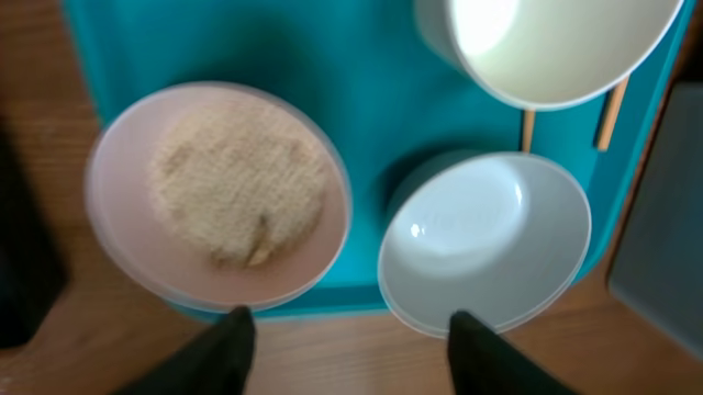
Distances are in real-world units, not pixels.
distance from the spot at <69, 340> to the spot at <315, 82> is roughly 10 inches
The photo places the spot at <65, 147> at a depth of 8 inches.
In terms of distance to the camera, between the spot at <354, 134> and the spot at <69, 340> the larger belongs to the spot at <69, 340>.
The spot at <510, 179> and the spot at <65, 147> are 10 inches apart.
